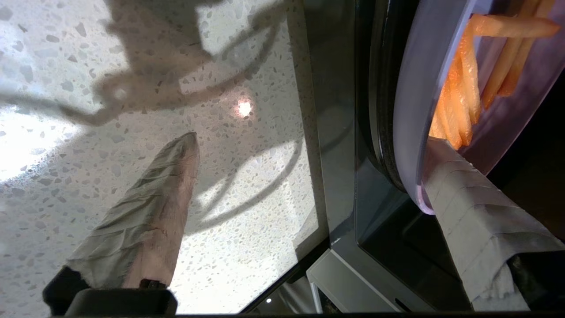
(1) I need to know: is the spot at [28, 291] nearer the camera than the spot at [59, 20] is?
Solution: no
(2) Where along the depth axis is the spot at [63, 142], counting from the camera, in inches?
Solution: 4.6 inches
(3) how far apart the spot at [24, 243] and the spot at [28, 291]
Answer in inches.
Solution: 1.2 inches
(4) Work out how far the spot at [116, 20] is from the camera's viewpoint. Answer in inches.
Solution: 4.2 inches
(5) How much distance separates the camera from the spot at [203, 132], in inches?
Solution: 6.0 inches
